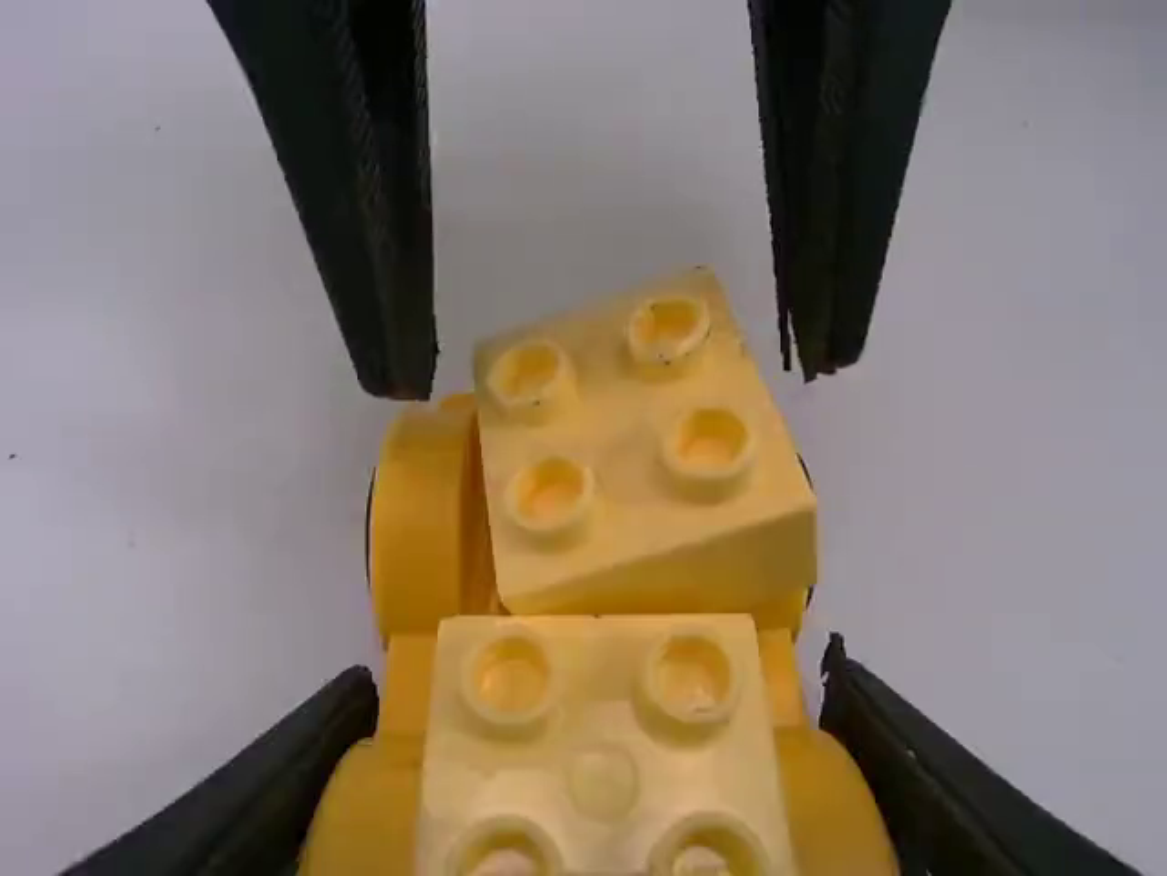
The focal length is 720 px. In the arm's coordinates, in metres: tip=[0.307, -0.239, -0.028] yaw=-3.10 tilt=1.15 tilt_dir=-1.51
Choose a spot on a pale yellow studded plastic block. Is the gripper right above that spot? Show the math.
Pale yellow studded plastic block: at (602, 703)
Going straight down, the gripper lands at: (602, 703)
Error right in the picture ≈ 0.001 m
Error up in the picture ≈ -0.010 m
Picture right, in the arm's axes = (cos(yaw), sin(yaw)) = (cos(-3.10), sin(-3.10)) = (-0.999, -0.042)
Picture up, in the arm's axes = (-sin(yaw), cos(yaw)) = (0.042, -0.999)
Move = error right · picture right + error up · picture up = 0.001 · (-0.999, -0.042) + (-0.010) · (0.042, -0.999) = (-0.001, 0.010) m
Target = tip + move = (0.307, -0.239) + (-0.001, 0.010) = (0.306, -0.229) m
Length of the move = √((-0.001)² + 0.010²) = 0.010 m
Lined up (within 0.02 m)? 0.010 < 0.02, so yes
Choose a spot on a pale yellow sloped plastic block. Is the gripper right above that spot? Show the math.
Pale yellow sloped plastic block: at (657, 566)
Going straight down, the gripper lands at: (602, 703)
Error right in the picture ≈ 0.006 m
Error up in the picture ≈ 0.003 m
Picture right, in the arm's axes = (cos(yaw), sin(yaw)) = (cos(-3.10), sin(-3.10)) = (-0.999, -0.042)
Picture up, in the arm's axes = (-sin(yaw), cos(yaw)) = (0.042, -0.999)
Move = error right · picture right + error up · picture up = 0.006 · (-0.999, -0.042) + 0.003 · (0.042, -0.999) = (-0.006, -0.003) m
Target = tip + move = (0.307, -0.239) + (-0.006, -0.003) = (0.301, -0.242) m
Length of the move = √((-0.006)² + (-0.003)²) = 0.007 m
Lined up (within 0.02 m)? 0.007 < 0.02, so yes
